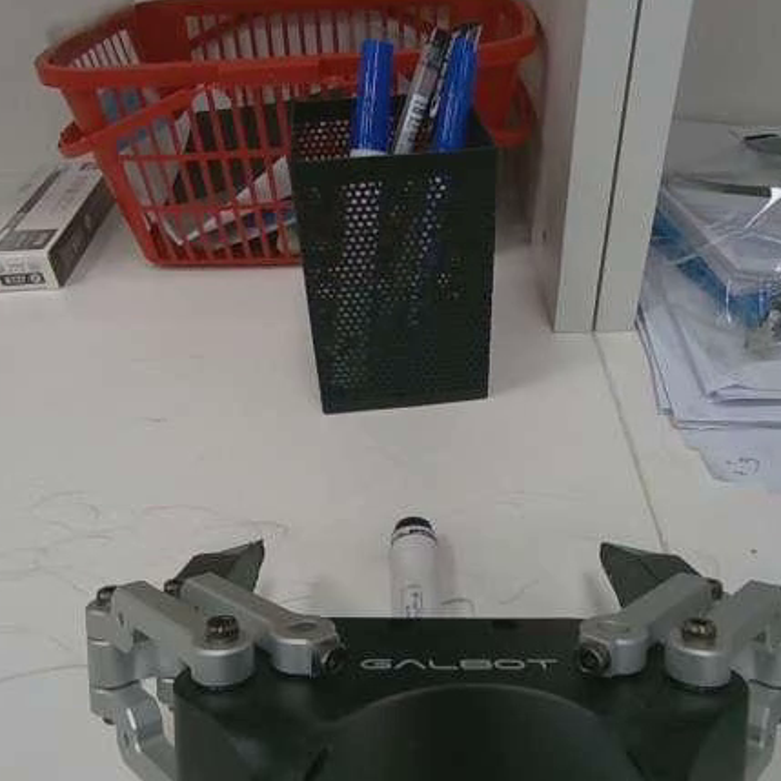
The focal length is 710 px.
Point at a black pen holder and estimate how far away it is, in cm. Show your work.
Position in the image: (397, 232)
Edge pixels: (303, 256), (492, 256)
Size in the image = 492 - 303 = 189 px
Actual size ≈ 7.0 cm
Depth = focal length * actual size / size in the image = 710 * 7.0 / 189 = 26.3 cm
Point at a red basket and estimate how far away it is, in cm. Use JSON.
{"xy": [179, 88], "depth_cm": 32.9}
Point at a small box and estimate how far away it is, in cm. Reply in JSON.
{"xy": [30, 243], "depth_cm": 40.0}
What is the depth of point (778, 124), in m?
0.509
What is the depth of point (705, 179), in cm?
36.1
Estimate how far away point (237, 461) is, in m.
0.285
